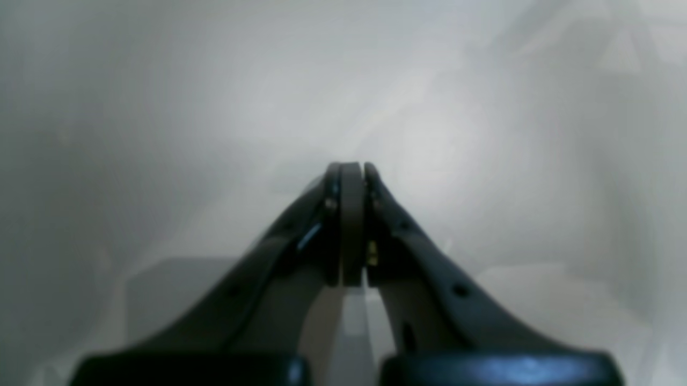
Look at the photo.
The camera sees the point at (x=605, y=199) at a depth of 12 centimeters.
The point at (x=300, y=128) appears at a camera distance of 13 centimeters.
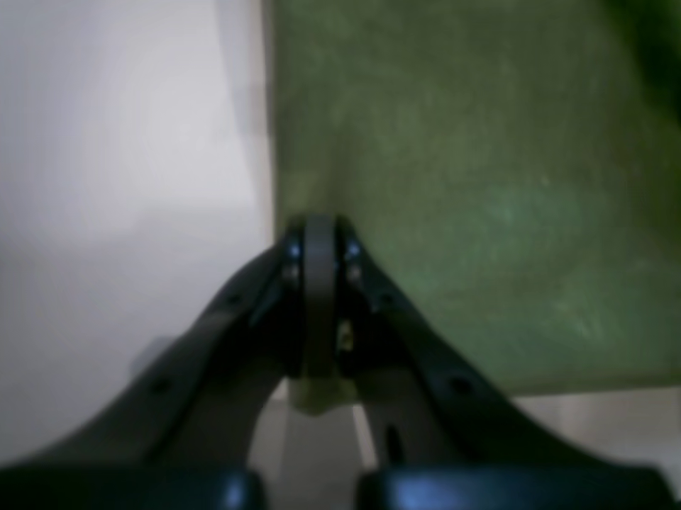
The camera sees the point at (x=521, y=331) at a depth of 14 centimeters.
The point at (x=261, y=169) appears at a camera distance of 11 centimeters.
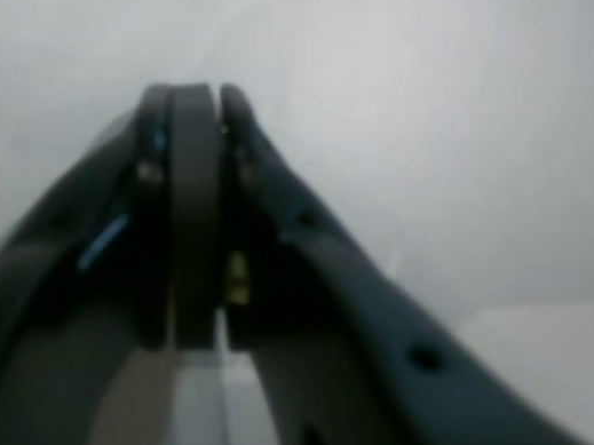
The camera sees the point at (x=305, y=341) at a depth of 8 centimeters.
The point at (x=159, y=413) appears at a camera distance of 13 centimeters.
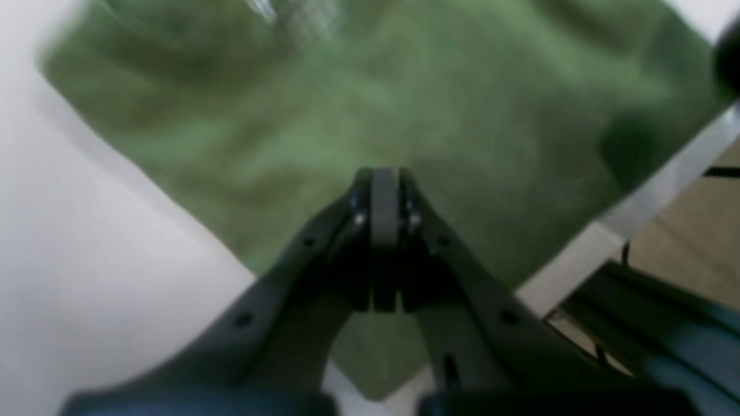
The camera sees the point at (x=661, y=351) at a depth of 21 centimeters.
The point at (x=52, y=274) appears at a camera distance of 18 centimeters.
